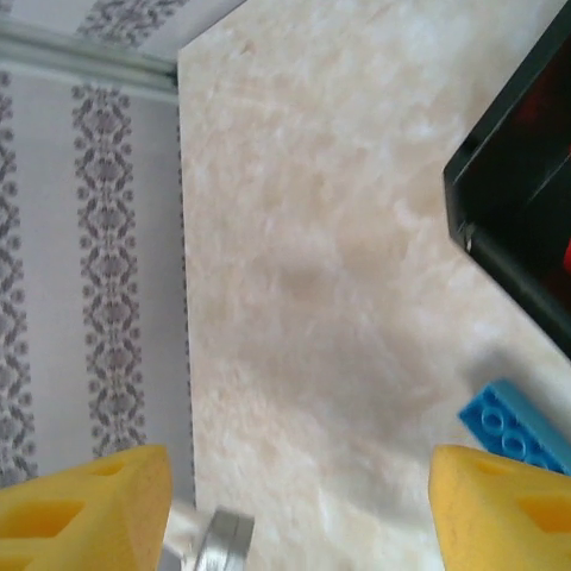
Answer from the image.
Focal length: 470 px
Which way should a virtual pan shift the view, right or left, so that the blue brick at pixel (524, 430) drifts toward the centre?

right

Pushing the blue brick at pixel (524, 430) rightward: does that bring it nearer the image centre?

no

